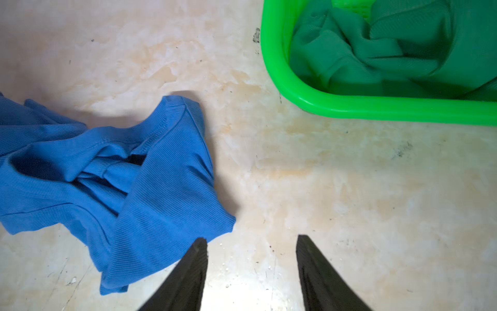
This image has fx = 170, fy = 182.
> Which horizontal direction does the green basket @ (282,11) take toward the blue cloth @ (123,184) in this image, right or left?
left
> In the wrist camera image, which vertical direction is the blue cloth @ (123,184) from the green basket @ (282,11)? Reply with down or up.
down
